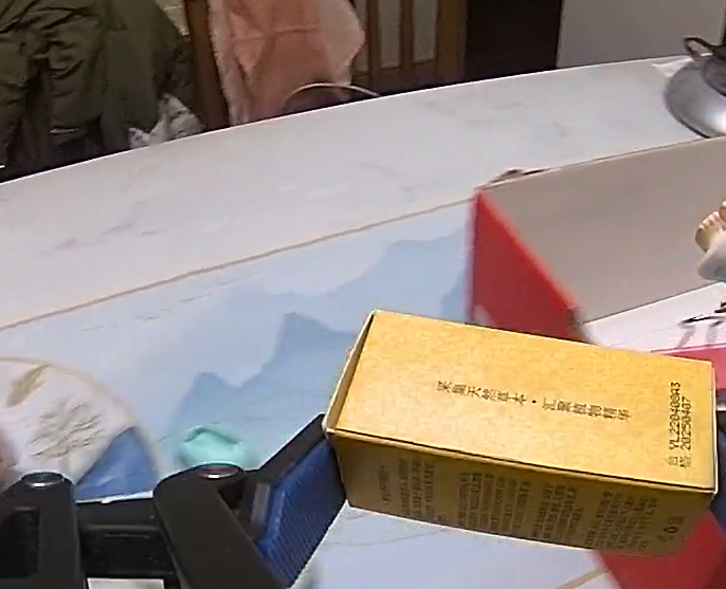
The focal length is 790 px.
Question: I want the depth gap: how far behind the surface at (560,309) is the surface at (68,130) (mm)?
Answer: ~901 mm

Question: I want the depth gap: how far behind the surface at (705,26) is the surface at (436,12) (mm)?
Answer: ~267 mm

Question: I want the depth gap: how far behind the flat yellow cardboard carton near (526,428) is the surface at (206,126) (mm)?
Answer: ~1084 mm

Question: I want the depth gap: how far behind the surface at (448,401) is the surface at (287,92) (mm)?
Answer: ~1061 mm

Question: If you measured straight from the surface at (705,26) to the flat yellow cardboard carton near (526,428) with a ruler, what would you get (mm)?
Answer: ~999 mm

